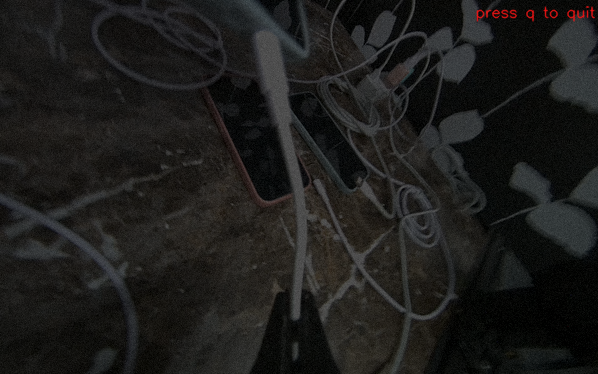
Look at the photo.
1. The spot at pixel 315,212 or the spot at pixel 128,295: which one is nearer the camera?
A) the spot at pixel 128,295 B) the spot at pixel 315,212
A) the spot at pixel 128,295
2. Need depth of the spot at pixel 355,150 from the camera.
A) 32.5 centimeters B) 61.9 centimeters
A) 32.5 centimeters
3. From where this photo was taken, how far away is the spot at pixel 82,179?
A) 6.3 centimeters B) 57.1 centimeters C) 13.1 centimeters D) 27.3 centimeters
C) 13.1 centimeters
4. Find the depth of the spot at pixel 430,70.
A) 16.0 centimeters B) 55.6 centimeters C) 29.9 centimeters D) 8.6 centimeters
B) 55.6 centimeters
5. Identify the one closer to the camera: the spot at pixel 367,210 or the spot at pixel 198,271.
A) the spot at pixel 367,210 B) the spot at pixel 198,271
B) the spot at pixel 198,271
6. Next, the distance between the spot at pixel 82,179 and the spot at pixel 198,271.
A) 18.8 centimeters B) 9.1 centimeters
B) 9.1 centimeters
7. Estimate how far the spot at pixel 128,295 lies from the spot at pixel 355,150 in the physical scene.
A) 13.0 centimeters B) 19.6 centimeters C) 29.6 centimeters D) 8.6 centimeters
C) 29.6 centimeters
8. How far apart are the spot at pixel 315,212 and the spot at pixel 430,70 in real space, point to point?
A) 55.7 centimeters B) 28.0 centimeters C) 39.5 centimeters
A) 55.7 centimeters
